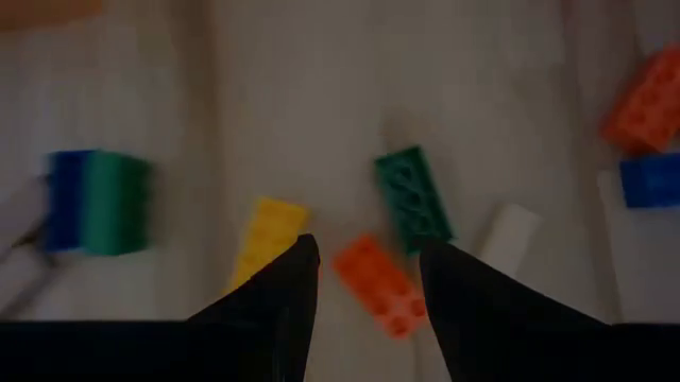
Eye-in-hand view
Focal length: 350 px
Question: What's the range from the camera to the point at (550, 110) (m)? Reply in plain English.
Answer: From where the picture was taken, the point at (550, 110) is about 0.233 m away.

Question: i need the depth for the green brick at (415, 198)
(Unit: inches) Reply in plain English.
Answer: The estimated depth of the green brick at (415, 198) from the camera is 8.4 in.

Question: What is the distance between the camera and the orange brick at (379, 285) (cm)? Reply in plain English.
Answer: The z-distance from the camera to the orange brick at (379, 285) is 20.9 cm.

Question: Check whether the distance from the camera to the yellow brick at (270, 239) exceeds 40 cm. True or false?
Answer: false

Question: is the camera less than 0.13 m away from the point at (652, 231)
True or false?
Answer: false

